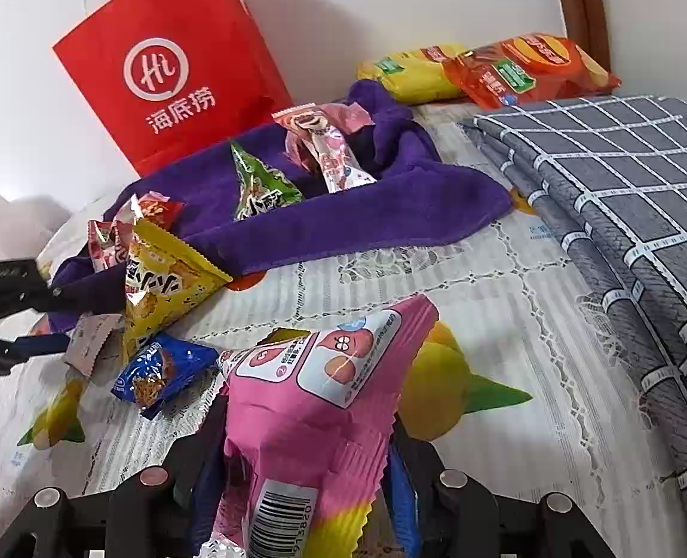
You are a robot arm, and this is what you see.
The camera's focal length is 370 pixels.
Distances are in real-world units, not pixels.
Please determine how far apart the spot at (343, 211) and the spot at (474, 221) are.
Answer:
76 mm.
Depth estimate for the spot at (566, 451), please.
Answer:
105 mm.
Measure how much further back the spot at (222, 44) is relative to the spot at (343, 211).
Answer:
129 mm.
Tell me which of the spot at (565, 267) and the spot at (474, 221) is more distant from the lens.
Answer:
The spot at (474, 221).
Given the spot at (316, 2) and the spot at (362, 276), return the one farther from the camera.
Answer:
The spot at (316, 2).
how far is the spot at (222, 44) from the spot at (316, 2) in real life
Answer:
165 mm.
How far apart are the spot at (362, 276) and the spot at (565, 267) in real space, point to point?
Answer:
112 mm.
